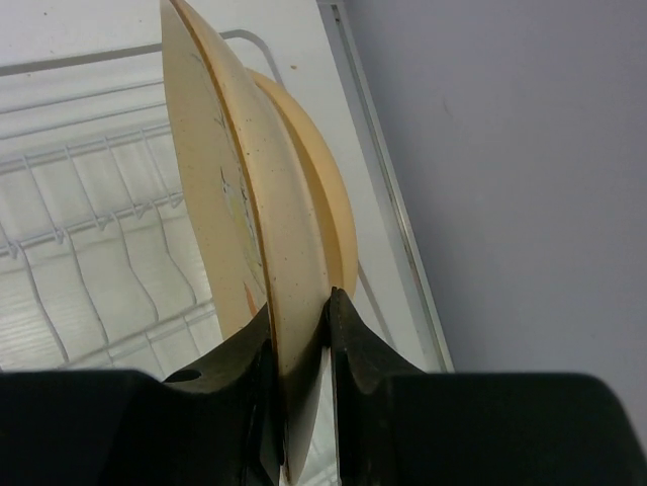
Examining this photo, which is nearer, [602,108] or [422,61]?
[602,108]

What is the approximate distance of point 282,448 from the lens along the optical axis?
103 millimetres

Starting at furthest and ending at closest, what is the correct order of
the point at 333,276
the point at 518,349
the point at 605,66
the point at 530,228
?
the point at 518,349
the point at 530,228
the point at 605,66
the point at 333,276

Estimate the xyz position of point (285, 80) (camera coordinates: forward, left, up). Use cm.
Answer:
(43.9, 4.4, 18.2)

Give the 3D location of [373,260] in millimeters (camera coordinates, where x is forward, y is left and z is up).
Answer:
(446, -54, -16)

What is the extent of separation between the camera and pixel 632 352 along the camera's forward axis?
1.040 feet

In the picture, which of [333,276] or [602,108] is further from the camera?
[602,108]

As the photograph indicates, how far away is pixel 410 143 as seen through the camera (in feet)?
1.55

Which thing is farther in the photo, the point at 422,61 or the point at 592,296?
the point at 422,61

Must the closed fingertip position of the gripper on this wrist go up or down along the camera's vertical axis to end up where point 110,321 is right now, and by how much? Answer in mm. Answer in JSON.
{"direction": "down", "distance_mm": 44}

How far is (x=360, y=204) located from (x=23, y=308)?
1.066 feet

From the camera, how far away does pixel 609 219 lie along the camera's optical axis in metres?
0.31

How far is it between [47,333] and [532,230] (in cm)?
42.2

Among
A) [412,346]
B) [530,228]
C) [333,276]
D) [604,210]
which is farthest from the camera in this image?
[412,346]

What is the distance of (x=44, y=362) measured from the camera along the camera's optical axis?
12.14 inches

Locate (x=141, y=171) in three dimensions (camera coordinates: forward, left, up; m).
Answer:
(0.361, 0.168, 0.067)

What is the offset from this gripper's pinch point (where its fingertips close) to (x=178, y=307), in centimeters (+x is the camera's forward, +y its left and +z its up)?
(20.6, 12.6, -3.5)

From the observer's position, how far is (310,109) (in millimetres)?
447

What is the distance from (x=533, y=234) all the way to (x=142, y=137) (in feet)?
1.22

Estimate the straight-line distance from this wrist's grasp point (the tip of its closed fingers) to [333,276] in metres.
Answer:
0.07

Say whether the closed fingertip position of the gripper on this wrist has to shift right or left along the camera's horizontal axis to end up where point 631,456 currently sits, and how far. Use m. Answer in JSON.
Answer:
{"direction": "right", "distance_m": 0.029}

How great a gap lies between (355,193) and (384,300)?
12.3 centimetres

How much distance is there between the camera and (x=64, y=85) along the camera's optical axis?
346mm

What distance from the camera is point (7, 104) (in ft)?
1.07

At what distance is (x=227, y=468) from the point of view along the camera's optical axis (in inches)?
2.38

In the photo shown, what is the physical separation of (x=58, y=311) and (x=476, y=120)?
40.8 centimetres

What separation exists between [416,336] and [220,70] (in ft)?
1.32
